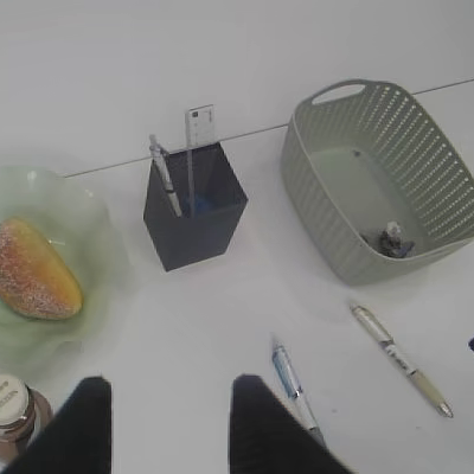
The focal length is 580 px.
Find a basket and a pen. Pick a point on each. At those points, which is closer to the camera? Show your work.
Basket: pixel (369, 162), depth ≈ 72.9 cm
Pen: pixel (364, 314), depth ≈ 62.8 cm
Depths: 62.8 < 72.9
Closer to the camera: pen
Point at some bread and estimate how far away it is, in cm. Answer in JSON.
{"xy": [34, 283], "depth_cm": 54.1}
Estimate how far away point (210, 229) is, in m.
0.572
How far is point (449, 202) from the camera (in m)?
0.645
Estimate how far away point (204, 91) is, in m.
0.758
